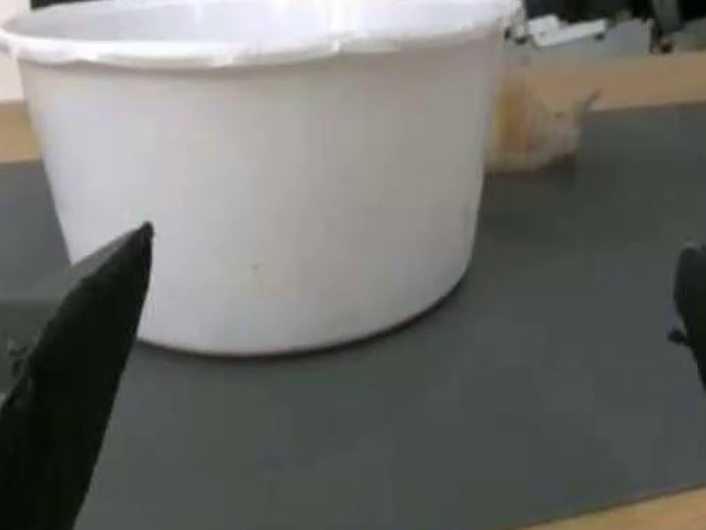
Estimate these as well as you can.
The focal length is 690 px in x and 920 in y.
Out of pixel (360, 64) and pixel (553, 315), which one is the farther away?
Options: pixel (553, 315) | pixel (360, 64)
-> pixel (553, 315)
Could you estimate how far pixel (695, 230) is from the camera?
Options: 7.8 in | 4.3 in | 26.4 in | 14.4 in
-> 14.4 in
Measure how far pixel (251, 494) and pixel (489, 285) are from each other.
Options: 3.8 in | 9.7 in | 2.3 in | 6.0 in
-> 6.0 in
